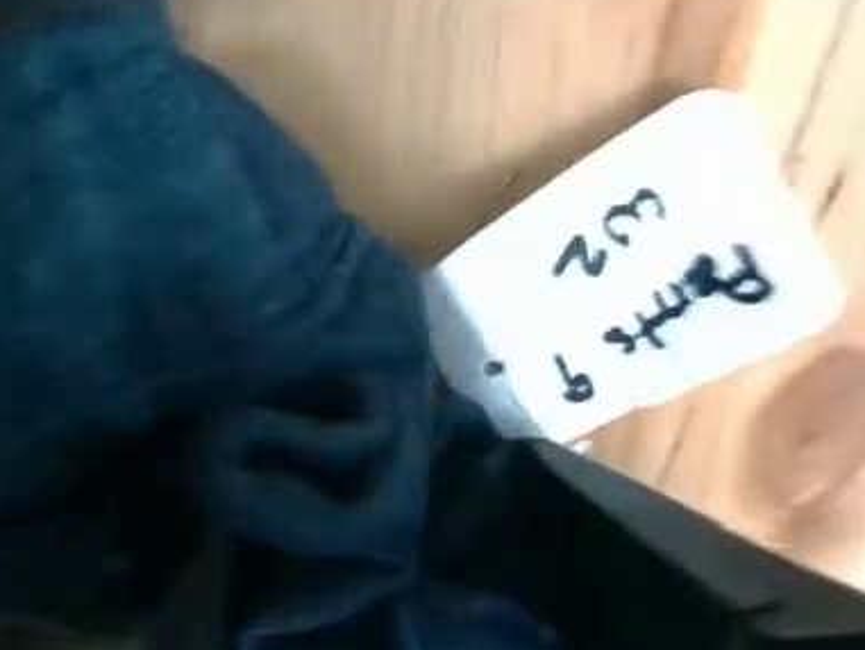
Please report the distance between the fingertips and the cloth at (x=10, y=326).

5.8 cm

